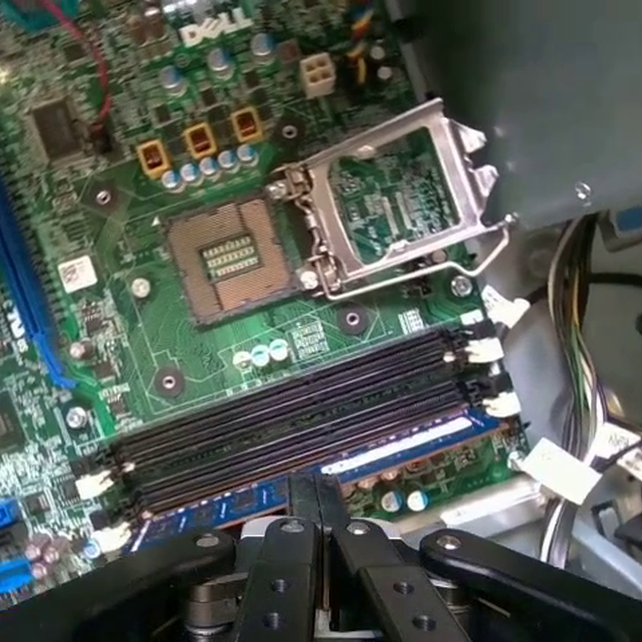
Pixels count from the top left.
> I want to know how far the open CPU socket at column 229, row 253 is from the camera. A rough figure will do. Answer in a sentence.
Seen from the camera, the open CPU socket at column 229, row 253 lies at a depth of 20cm.
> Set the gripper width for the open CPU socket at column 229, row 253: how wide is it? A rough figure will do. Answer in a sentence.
Measured across, the open CPU socket at column 229, row 253 comes to 4cm.
